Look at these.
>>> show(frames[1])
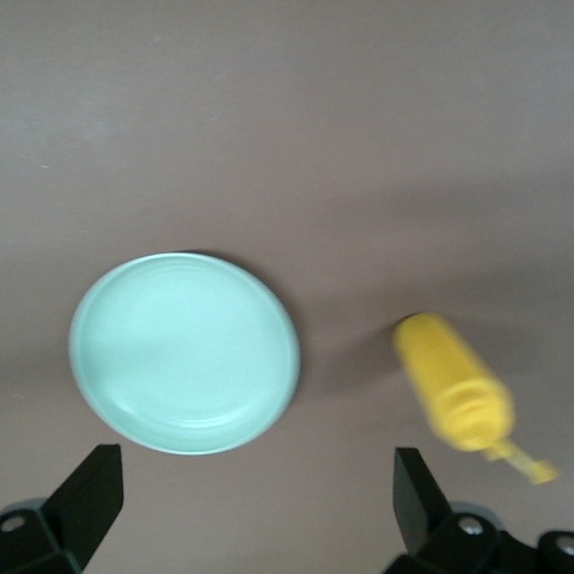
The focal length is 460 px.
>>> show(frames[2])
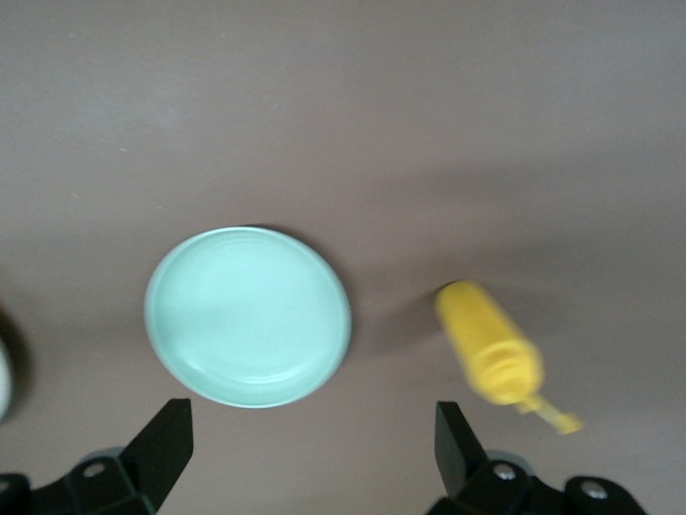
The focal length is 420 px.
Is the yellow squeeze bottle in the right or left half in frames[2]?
right

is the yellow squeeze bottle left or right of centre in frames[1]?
right

